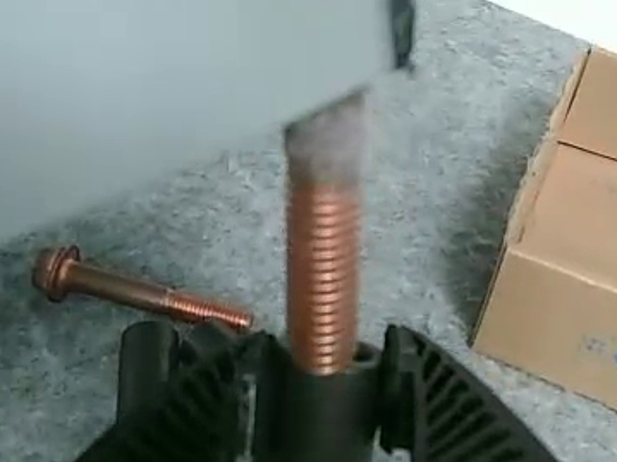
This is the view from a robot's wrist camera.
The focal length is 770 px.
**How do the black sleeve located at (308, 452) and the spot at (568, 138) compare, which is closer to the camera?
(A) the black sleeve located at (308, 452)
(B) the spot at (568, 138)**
A

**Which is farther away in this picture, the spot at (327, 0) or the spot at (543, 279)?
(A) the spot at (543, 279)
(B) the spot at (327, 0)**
A

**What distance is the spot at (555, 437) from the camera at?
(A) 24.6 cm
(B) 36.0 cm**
A

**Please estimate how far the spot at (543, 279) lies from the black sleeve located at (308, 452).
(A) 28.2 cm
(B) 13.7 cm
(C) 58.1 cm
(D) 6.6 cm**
B

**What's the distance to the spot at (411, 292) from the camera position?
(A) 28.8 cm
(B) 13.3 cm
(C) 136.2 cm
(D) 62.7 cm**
A

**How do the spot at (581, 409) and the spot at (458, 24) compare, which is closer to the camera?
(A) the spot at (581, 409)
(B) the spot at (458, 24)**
A

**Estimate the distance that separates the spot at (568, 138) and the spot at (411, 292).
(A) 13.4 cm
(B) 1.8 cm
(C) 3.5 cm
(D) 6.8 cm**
A

